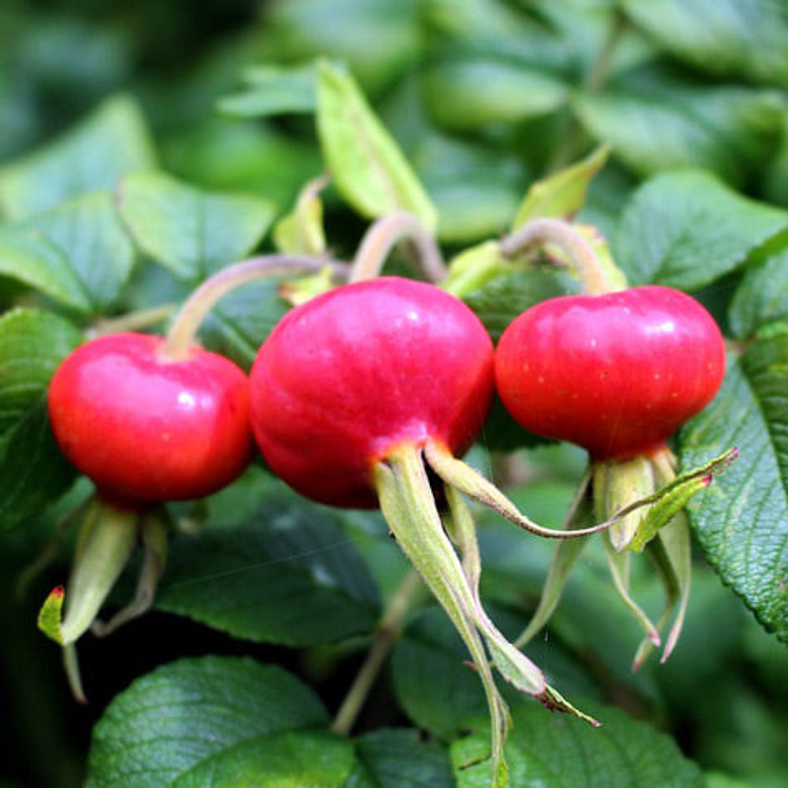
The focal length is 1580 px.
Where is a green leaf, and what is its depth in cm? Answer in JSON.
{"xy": [272, 578], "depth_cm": 18.7}
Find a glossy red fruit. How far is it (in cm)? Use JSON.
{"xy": [367, 384], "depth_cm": 14.6}
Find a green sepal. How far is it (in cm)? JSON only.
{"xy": [677, 496], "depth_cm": 13.7}
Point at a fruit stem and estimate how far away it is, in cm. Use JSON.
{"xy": [229, 284], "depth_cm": 17.4}
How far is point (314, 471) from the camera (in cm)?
15.1
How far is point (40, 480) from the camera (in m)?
0.175
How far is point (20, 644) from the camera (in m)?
0.247
